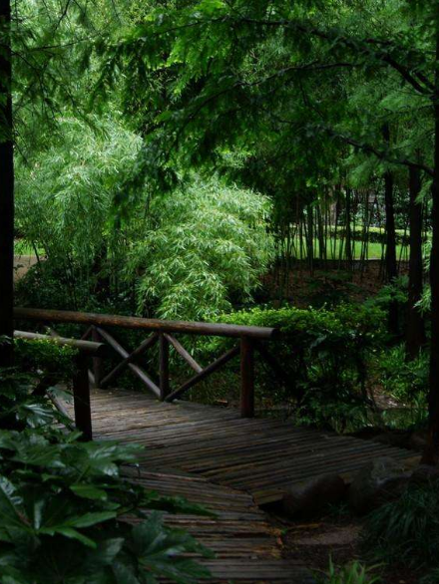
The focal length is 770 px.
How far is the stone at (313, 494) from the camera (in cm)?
448.0
